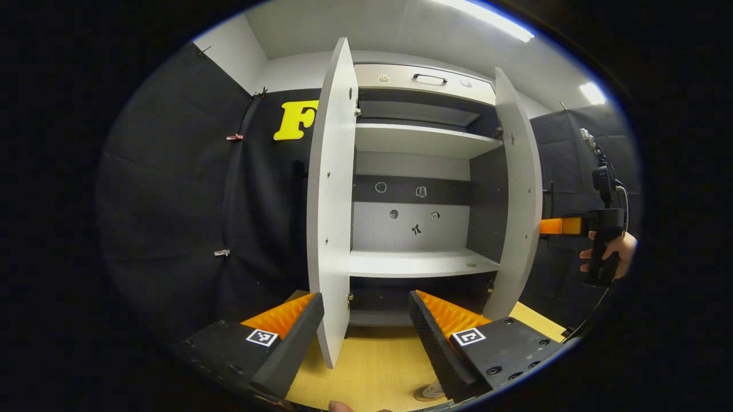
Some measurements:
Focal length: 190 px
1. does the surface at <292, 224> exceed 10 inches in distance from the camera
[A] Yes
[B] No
[A] Yes
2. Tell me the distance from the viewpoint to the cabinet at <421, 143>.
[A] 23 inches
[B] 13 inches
[A] 23 inches
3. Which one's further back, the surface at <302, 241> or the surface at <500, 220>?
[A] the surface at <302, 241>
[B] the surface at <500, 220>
[A] the surface at <302, 241>
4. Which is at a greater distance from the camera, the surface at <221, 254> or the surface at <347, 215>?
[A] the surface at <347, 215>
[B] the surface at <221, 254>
[B] the surface at <221, 254>
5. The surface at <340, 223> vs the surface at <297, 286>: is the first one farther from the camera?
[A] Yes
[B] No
[B] No
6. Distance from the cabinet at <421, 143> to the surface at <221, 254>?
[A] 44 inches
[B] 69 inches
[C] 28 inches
[A] 44 inches
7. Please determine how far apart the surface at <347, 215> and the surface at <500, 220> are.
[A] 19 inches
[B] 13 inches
[A] 19 inches
